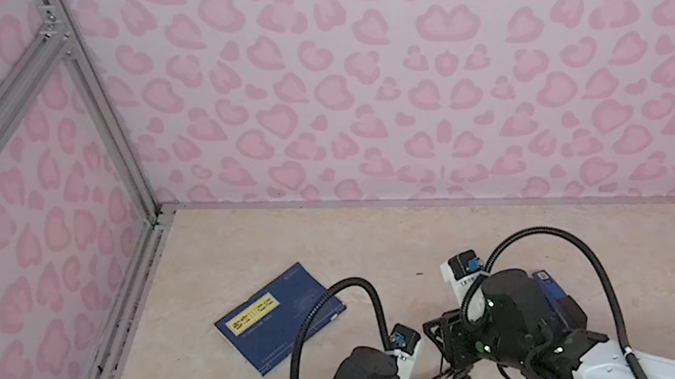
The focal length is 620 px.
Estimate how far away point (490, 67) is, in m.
1.041
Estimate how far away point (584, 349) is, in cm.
66.5
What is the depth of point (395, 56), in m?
1.025
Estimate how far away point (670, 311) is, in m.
1.069
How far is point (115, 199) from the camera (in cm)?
114.8
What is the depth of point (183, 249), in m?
1.174
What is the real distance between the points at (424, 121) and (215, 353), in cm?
54.3
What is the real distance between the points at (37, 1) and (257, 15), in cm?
31.0
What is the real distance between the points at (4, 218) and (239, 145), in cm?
41.4
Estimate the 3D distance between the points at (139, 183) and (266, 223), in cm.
25.1
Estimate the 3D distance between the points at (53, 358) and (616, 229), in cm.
100.9
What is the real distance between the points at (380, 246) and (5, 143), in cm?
61.0
